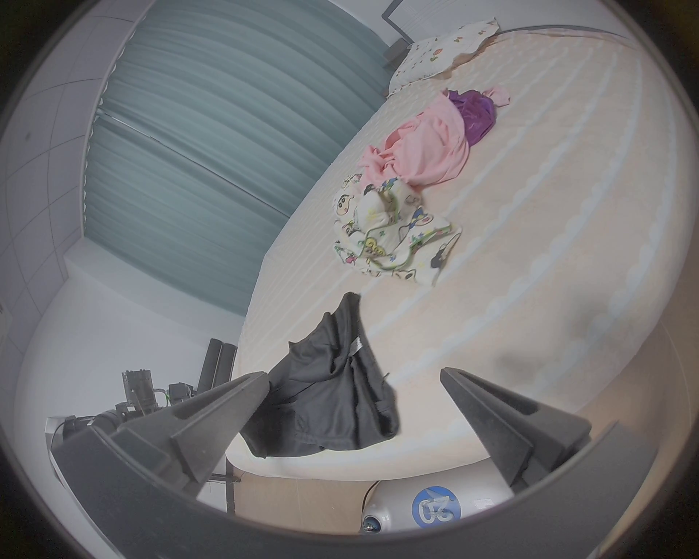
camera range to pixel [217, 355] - 1.89 m
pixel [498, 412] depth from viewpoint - 0.05 m
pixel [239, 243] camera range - 1.76 m
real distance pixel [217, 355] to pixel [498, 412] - 2.60 m
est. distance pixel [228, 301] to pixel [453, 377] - 2.73 m
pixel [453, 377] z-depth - 0.08 m
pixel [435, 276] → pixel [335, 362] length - 0.18 m
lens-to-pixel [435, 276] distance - 0.22 m
